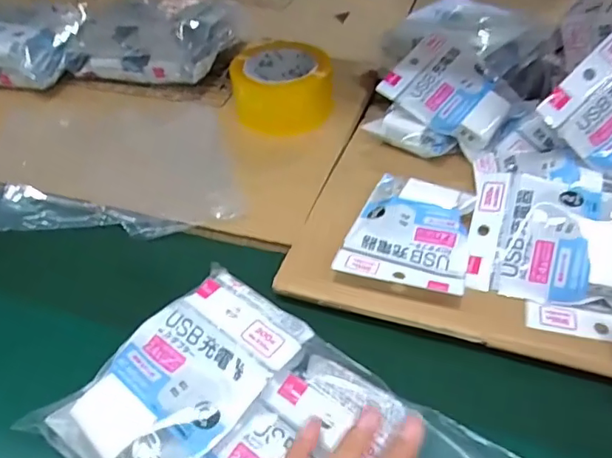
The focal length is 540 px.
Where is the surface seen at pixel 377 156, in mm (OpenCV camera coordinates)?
(72, -73, 544)

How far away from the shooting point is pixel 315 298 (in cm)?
41.7

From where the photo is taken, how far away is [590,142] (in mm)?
453

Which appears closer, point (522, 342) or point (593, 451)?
point (593, 451)

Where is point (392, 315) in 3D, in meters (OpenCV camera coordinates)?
(0.066, 0.066, 0.408)

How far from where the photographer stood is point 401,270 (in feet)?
1.331

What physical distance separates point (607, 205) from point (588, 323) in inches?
3.50

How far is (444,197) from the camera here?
45.1 cm

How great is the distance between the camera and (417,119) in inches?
20.85

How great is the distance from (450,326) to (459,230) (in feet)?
0.257

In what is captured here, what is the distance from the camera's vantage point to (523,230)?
40.8 cm

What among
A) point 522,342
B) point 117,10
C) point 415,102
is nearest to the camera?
point 522,342

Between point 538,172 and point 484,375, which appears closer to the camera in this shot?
point 484,375

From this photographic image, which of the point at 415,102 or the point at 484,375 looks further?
the point at 415,102

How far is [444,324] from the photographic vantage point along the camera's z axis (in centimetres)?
39.6

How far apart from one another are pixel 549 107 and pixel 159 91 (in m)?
0.436

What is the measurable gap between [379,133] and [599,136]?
0.658ft

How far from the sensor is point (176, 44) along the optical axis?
62.4 centimetres

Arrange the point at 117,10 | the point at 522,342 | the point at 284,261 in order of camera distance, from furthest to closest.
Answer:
1. the point at 117,10
2. the point at 284,261
3. the point at 522,342

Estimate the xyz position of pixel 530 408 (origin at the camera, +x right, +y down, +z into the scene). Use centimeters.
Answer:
(15.5, 12.3, 37.1)

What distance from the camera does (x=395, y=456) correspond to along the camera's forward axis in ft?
0.865

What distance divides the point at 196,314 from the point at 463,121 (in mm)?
324

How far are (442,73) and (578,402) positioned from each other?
0.321 metres
